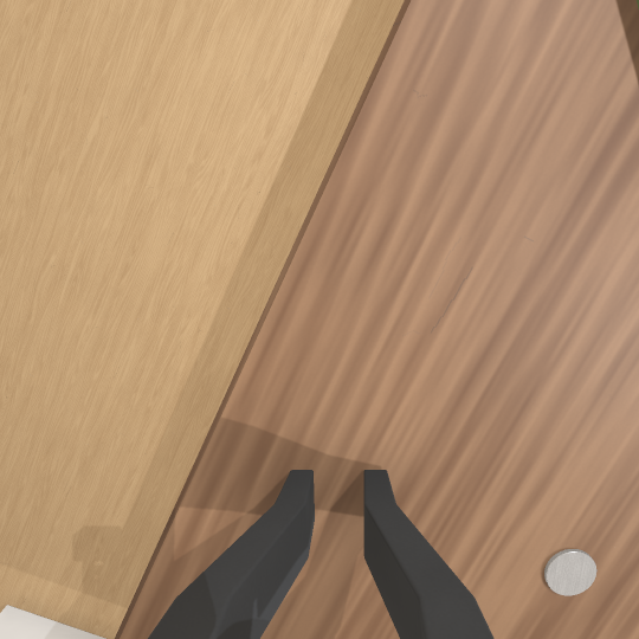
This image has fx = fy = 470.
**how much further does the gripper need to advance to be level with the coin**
5 mm

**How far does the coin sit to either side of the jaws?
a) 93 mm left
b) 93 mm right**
b

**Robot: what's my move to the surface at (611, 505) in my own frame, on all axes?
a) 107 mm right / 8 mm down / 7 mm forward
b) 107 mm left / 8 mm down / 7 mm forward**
a

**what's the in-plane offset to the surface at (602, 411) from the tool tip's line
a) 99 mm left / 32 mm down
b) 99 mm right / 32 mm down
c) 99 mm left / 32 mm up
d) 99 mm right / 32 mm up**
d

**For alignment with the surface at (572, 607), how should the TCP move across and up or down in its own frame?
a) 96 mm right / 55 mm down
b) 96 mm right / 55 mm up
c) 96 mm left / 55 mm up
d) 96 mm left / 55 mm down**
a

